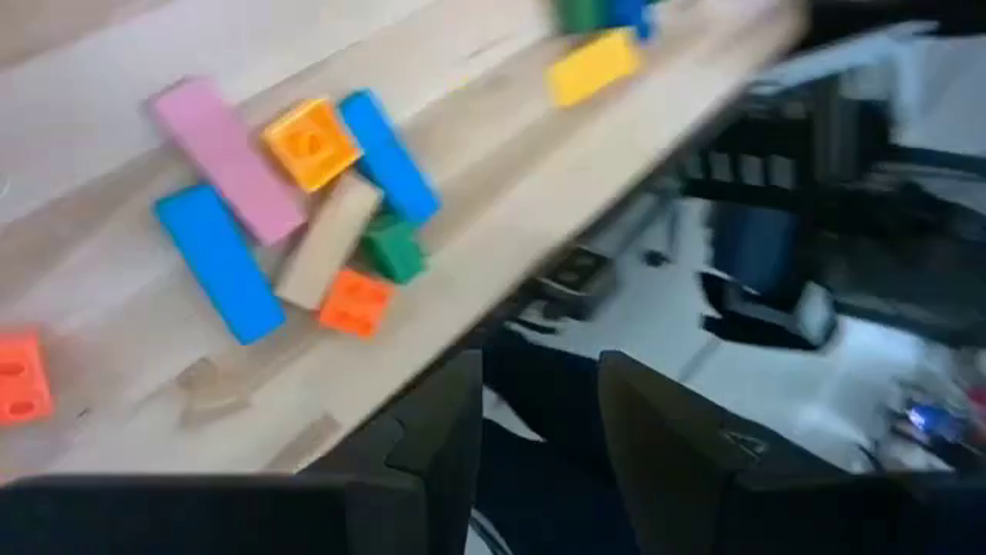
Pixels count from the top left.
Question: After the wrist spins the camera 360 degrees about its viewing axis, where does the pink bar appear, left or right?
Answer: left

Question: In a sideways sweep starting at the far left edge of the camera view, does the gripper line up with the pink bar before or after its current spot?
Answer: before

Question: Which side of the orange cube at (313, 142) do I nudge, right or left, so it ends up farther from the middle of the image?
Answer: right

